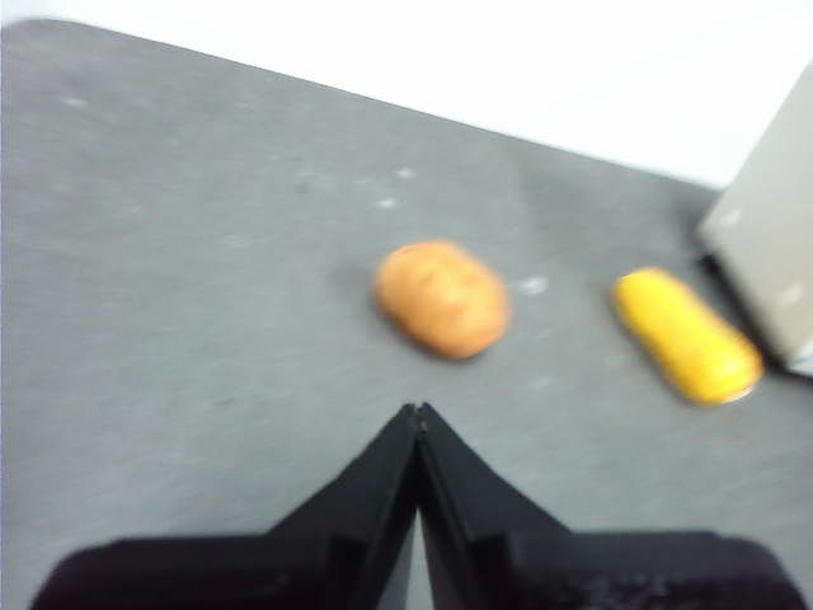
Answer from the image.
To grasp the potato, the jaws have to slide right.
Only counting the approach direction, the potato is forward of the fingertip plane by 21 centimeters.
